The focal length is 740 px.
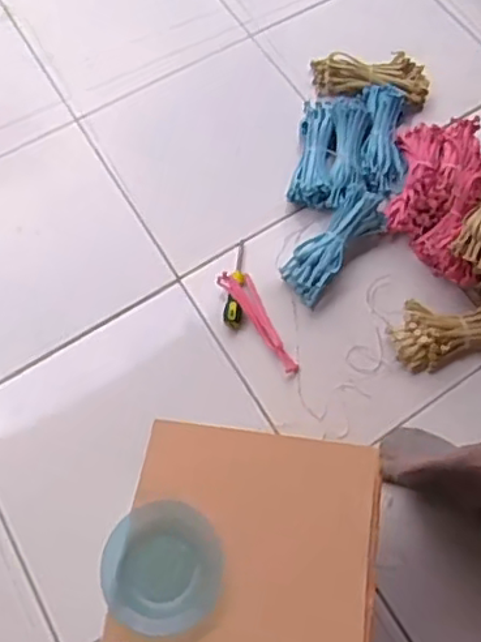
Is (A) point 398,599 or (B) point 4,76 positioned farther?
(B) point 4,76

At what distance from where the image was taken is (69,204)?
1.31 m

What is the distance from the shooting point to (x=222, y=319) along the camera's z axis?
1.18m

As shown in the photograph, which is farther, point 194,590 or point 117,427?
point 117,427

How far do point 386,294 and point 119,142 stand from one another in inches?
22.47

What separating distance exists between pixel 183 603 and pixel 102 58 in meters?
0.96

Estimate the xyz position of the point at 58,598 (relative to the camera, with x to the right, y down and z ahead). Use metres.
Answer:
(-0.245, 0.366, 1.090)

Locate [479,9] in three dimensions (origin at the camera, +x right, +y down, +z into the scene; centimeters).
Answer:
(54.4, -70.6, 156.7)

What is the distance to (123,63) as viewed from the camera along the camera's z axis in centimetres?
136.1

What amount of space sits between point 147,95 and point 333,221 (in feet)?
1.49

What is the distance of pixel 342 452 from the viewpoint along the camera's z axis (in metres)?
0.90

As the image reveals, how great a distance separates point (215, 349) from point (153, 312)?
0.386 ft

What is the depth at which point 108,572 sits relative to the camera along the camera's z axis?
33.29 inches

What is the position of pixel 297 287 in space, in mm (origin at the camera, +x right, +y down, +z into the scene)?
(93, -57, 1189)

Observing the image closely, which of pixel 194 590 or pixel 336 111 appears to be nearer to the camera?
pixel 194 590

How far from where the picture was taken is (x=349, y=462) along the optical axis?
89.8cm

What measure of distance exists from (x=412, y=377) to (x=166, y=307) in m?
0.40

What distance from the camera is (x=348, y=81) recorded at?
130.4 centimetres

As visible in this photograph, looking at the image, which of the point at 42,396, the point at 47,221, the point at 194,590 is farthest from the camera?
the point at 47,221

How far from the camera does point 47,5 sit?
1375 millimetres

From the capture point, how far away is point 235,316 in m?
1.18

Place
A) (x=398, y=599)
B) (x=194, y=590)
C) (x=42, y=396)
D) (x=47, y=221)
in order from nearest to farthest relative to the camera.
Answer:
1. (x=194, y=590)
2. (x=398, y=599)
3. (x=42, y=396)
4. (x=47, y=221)

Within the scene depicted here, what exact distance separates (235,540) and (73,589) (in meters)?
0.34
